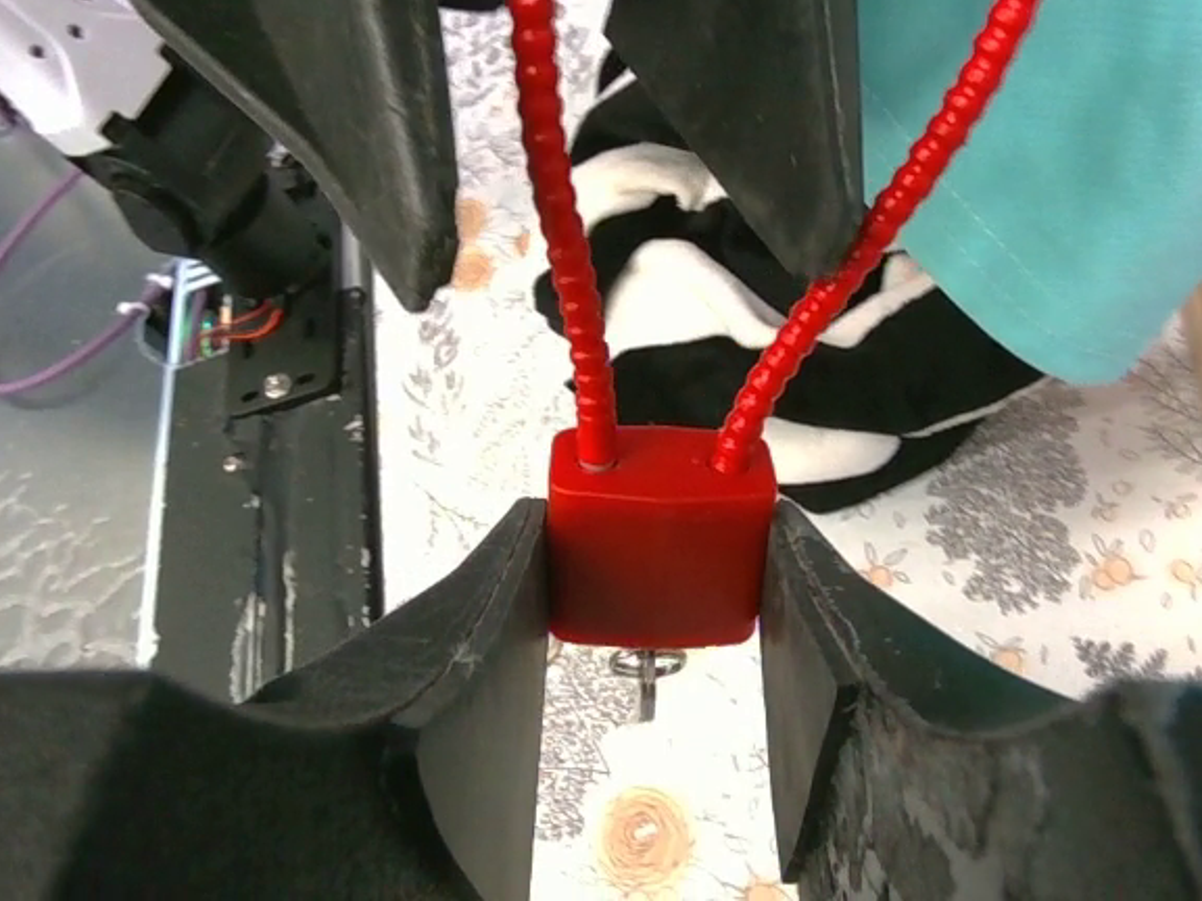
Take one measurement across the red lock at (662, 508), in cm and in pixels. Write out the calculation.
True span ≈ 3.3 cm
Opposite edges: (657, 646), (665, 427)
Span in the image = sqrt((665 - 657)^2 + (646 - 427)^2) = 219 px
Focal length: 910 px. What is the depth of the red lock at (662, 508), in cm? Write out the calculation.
Distance = focal length * true span / span in the image = 910 * 3.3 / 219 = 13.7 cm
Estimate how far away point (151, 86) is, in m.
0.418
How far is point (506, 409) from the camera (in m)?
0.474
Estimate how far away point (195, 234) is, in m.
0.466
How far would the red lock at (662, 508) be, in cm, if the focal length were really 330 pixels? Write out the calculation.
Distance = focal length * true span / span in the image = 330 * 3.3 / 219 = 5.0 cm
